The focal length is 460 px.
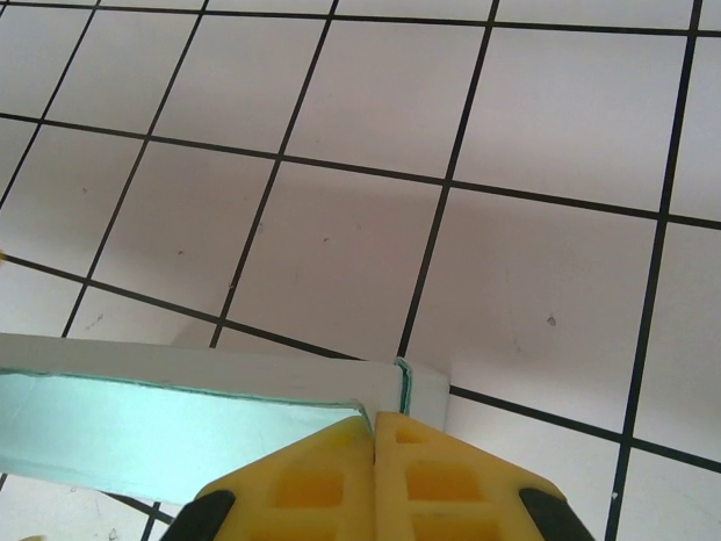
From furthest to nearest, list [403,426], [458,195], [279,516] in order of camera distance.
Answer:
[458,195], [403,426], [279,516]

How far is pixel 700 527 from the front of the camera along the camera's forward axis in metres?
0.172

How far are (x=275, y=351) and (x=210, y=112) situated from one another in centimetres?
16.2

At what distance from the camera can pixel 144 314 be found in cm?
26.3

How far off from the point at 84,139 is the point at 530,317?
310 mm

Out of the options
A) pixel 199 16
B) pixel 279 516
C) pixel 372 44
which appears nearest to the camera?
pixel 279 516

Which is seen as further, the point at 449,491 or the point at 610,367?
the point at 610,367

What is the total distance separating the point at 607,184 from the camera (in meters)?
0.216

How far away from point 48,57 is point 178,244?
0.701 feet

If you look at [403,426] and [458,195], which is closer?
[403,426]

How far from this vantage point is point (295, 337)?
0.235m

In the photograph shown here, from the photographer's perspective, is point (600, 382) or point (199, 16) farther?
point (199, 16)

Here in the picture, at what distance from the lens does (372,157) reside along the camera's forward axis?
0.253 metres

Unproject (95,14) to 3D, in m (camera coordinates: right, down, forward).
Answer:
(-0.203, -0.196, 0.350)

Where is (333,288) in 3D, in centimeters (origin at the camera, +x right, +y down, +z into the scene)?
(-1.4, 0.9, 23.7)

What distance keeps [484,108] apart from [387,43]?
0.076 metres

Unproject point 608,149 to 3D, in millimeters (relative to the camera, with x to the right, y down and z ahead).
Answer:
(121, -59, 221)

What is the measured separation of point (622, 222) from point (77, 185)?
327 millimetres

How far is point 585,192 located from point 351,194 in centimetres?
11.7

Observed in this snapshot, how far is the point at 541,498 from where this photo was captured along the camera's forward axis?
6.0 cm

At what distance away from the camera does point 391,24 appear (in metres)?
0.275

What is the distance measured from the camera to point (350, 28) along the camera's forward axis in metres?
0.283

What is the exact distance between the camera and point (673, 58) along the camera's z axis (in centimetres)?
22.5
